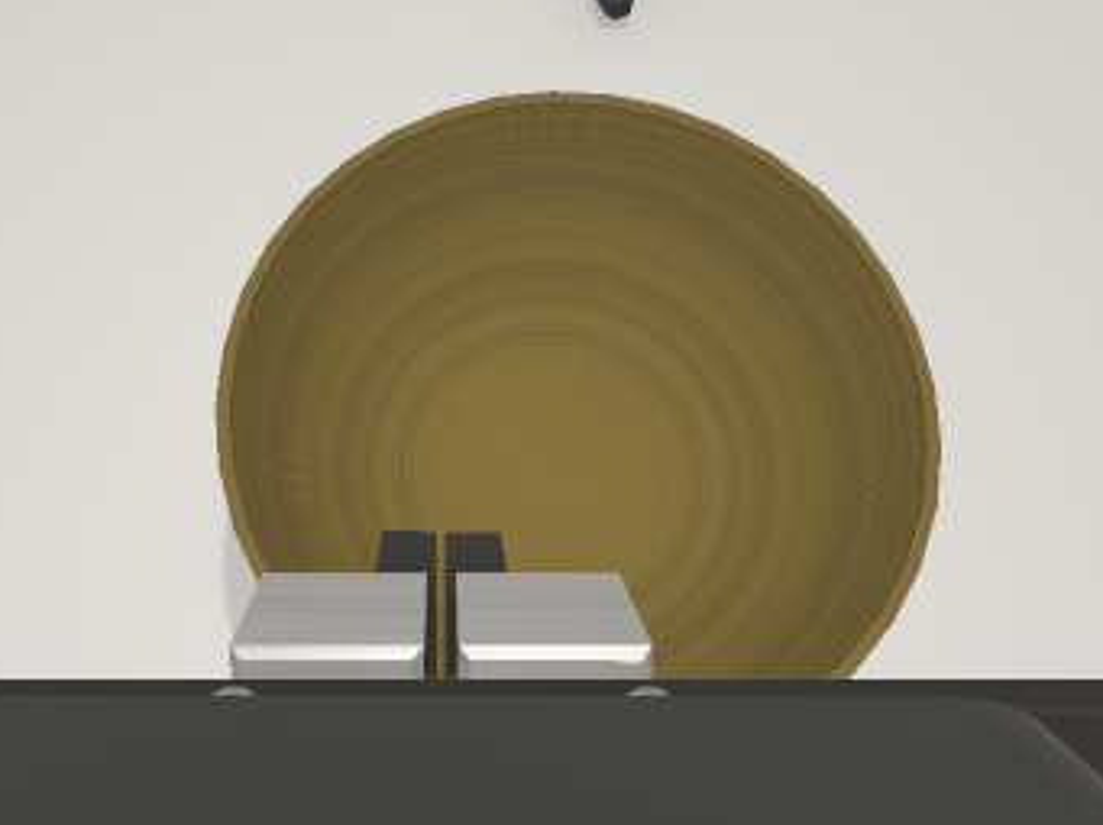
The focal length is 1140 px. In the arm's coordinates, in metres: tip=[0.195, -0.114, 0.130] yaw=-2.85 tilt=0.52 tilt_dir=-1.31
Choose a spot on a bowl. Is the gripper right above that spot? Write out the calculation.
Bowl: at (593, 380)
Where the gripper would land: (431, 694)
Error right in the image ≈ 0.045 m
Error up in the image ≈ 0.087 m
Image right, in the arm's axes = (cos(yaw), sin(yaw)) = (cos(-2.85), sin(-2.85)) = (-0.958, -0.287)
Image up, in the arm's axes = (-sin(yaw), cos(yaw)) = (0.287, -0.958)
Move = error right × image right + error up × image up = 0.045 × (-0.958, -0.287) + 0.087 × (0.287, -0.958) = (-0.018, -0.096) m
Target = tip + move = (0.195, -0.114) + (-0.018, -0.096) = (0.177, -0.210) m
Length of the move = √((-0.018)² + (-0.096)²) = 0.098 m
Lined up (within 0.02 m)? 0.098 ≥ 0.02, so no
